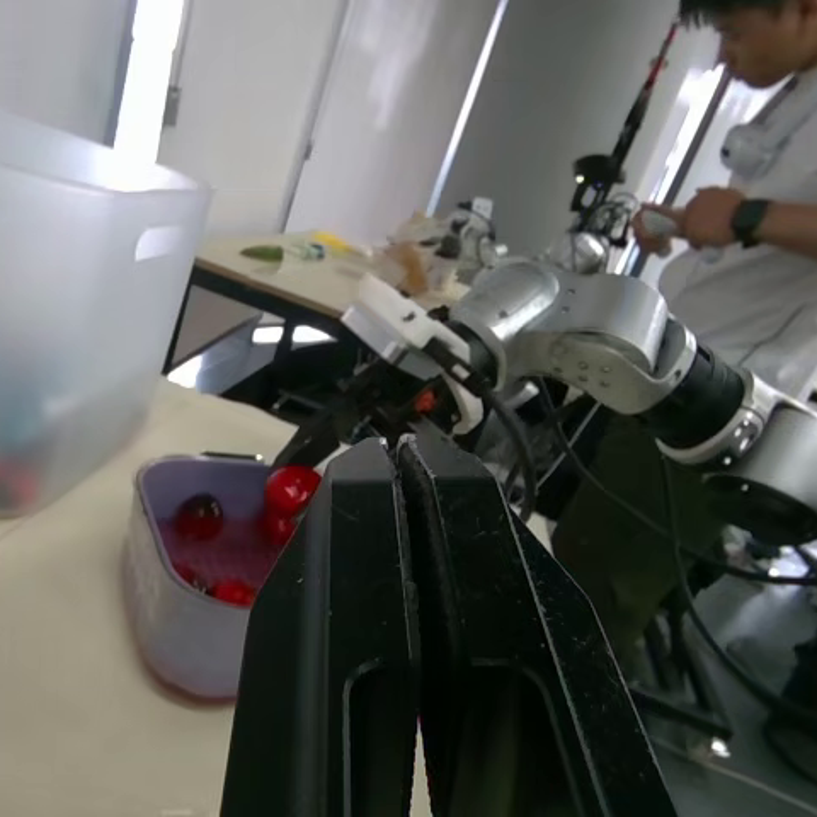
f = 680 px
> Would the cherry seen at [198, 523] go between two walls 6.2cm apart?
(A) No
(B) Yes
(B) Yes
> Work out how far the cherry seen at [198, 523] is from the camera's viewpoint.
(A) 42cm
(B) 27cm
(A) 42cm
